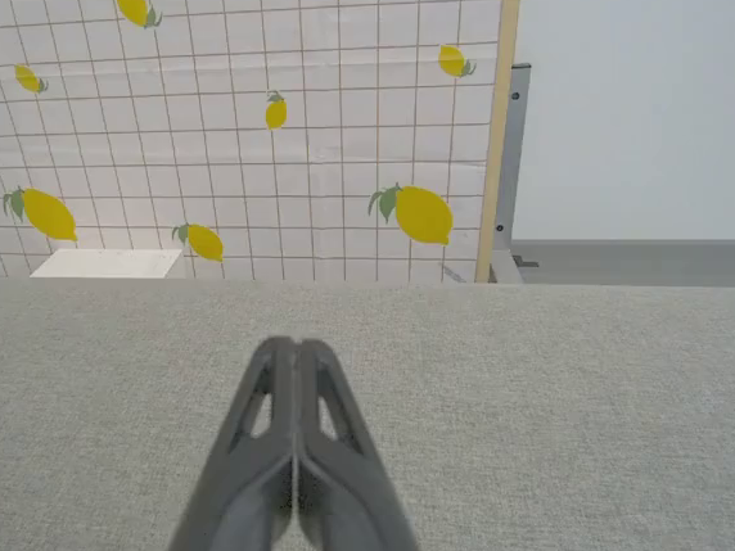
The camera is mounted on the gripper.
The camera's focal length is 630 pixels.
Query: Less than 20 centimeters between the lens and the spot at (211, 343)?
a: No b: Yes
Result: a: No
Query: How far is the spot at (166, 10) from me, looking through this camera?
a: 75.0 centimeters b: 163.3 centimeters
Result: a: 75.0 centimeters
Query: How far is the spot at (472, 279) from me, looking through this camera?
a: 61.9 centimeters b: 129.5 centimeters c: 89.5 centimeters
Result: c: 89.5 centimeters
Query: If I drew a straight line from the spot at (50, 367) to the spot at (0, 540), how long would it be?
a: 7.5 centimeters b: 11.6 centimeters
Result: b: 11.6 centimeters
Query: Tell me if the spot at (486, 257) is farther away than the spot at (50, 367).
a: Yes b: No
Result: a: Yes
Query: I want the one farther from the camera, the spot at (0, 540) or the spot at (320, 305).
a: the spot at (320, 305) b: the spot at (0, 540)
Result: a: the spot at (320, 305)
